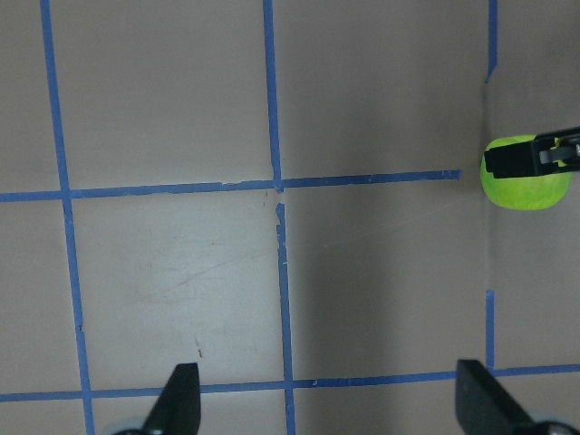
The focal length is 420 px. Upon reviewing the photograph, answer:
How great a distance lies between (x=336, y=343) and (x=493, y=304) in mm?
189

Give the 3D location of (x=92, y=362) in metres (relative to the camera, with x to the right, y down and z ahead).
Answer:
(-0.235, 0.170, 0.495)

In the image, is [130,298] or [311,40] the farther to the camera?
[130,298]

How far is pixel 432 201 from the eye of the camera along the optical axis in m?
0.476

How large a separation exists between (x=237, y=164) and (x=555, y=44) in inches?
14.64

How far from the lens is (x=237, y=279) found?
0.485 metres

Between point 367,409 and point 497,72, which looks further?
point 367,409

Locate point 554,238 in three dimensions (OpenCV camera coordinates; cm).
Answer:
(30.1, 2.3, 48.2)

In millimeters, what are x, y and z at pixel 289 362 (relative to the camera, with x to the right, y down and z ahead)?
(-3, 170, 497)

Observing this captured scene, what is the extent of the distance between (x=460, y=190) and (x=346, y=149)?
138mm

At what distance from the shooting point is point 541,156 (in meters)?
0.324

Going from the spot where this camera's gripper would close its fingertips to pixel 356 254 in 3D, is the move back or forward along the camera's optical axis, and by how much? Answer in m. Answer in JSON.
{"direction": "forward", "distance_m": 0.323}

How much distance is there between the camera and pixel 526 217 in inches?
18.85

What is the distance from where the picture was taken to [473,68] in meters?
0.460

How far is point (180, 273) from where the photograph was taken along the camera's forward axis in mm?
484

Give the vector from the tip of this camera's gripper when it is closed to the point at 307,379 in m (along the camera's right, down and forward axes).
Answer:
(0.006, 0.133, 0.340)

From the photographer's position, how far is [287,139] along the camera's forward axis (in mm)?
468

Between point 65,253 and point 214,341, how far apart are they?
7.78 inches

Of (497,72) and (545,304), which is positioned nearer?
(497,72)

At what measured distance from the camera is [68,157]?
0.467 m

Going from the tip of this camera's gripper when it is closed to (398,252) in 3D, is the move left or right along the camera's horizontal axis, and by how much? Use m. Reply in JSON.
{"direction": "right", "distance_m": 0.109}

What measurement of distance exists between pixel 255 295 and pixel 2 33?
399mm

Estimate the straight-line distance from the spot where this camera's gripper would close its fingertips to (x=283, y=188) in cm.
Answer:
32.8

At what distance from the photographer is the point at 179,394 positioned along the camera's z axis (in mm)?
124

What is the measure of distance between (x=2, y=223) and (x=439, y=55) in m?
0.523
